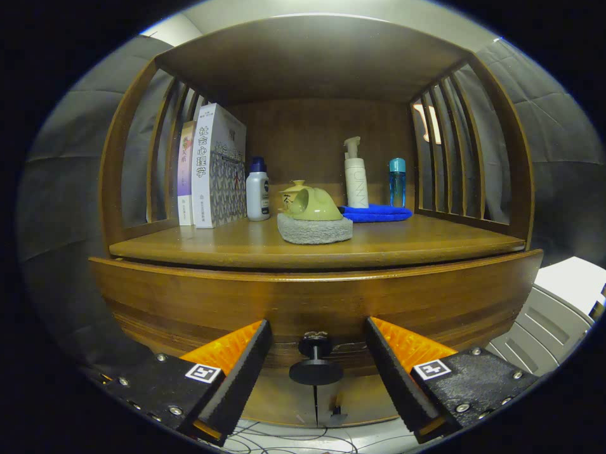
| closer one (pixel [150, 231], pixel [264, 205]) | Pixel [150, 231]. |
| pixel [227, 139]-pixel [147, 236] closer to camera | Pixel [147, 236]. |
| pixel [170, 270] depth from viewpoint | 6.0 inches. |
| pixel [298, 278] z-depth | 5.7 inches. |
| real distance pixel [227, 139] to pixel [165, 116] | 5.8 inches. |
